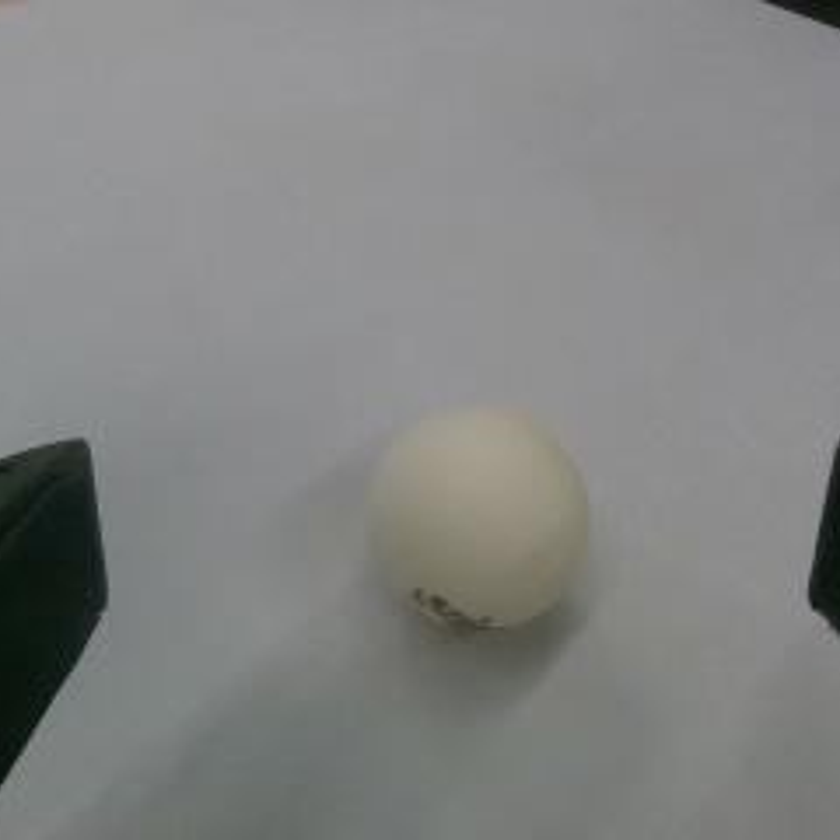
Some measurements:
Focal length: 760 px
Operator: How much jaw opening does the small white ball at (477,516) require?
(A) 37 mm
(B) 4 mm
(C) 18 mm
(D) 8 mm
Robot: (A)
